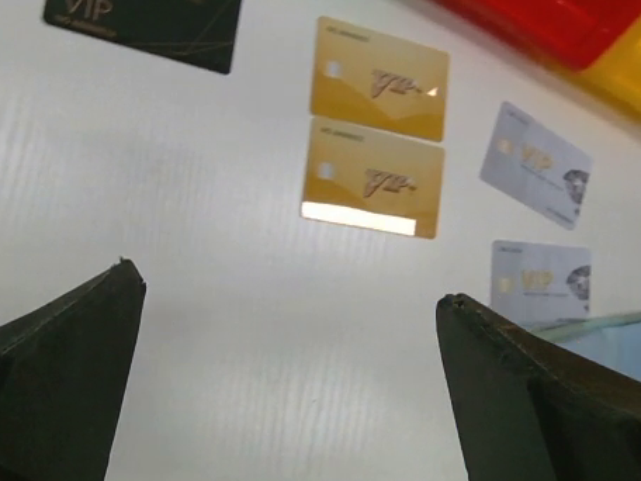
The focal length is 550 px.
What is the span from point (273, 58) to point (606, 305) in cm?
27.7

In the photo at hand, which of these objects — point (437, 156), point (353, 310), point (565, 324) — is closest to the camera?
point (353, 310)

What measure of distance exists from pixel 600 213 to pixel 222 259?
0.868ft

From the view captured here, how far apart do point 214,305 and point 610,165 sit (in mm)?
291

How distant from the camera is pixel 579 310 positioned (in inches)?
14.45

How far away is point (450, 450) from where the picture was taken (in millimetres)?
322

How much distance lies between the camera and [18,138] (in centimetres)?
23.0

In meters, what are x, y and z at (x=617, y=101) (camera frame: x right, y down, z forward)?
(0.208, -0.097, 0.386)

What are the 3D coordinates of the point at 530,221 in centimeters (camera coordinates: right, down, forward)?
(13.3, -1.2, 35.0)

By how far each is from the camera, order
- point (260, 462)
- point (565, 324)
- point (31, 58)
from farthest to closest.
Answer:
point (565, 324), point (260, 462), point (31, 58)

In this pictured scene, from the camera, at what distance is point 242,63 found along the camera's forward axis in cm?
27.2

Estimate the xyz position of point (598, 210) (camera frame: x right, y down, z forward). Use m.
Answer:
(0.189, -0.021, 0.376)

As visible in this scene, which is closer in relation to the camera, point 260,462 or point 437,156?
point 260,462

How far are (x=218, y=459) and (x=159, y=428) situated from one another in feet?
0.110

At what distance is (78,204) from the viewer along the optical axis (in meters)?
0.239

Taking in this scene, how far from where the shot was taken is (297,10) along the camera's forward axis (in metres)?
0.285

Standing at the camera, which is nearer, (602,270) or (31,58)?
(31,58)

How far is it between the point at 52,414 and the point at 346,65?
0.242 metres

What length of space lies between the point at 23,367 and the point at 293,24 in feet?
0.776

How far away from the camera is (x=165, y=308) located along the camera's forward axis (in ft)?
0.835

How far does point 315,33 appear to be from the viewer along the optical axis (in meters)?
0.289

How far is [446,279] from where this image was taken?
32.2 cm

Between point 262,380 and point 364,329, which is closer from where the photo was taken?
point 262,380
